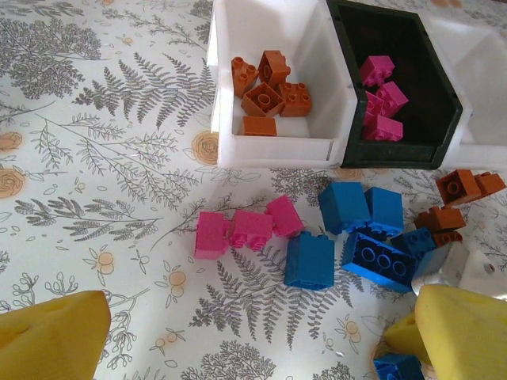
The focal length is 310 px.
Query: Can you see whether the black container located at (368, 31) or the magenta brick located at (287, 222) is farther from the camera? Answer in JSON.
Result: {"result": "black container"}
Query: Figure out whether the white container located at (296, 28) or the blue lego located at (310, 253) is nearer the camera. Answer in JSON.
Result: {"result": "blue lego"}
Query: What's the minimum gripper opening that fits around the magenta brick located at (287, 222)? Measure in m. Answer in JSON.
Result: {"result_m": 0.021}
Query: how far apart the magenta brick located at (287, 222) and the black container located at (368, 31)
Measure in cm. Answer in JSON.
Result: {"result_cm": 26.1}
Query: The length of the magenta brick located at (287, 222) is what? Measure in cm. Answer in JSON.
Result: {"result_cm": 3.3}
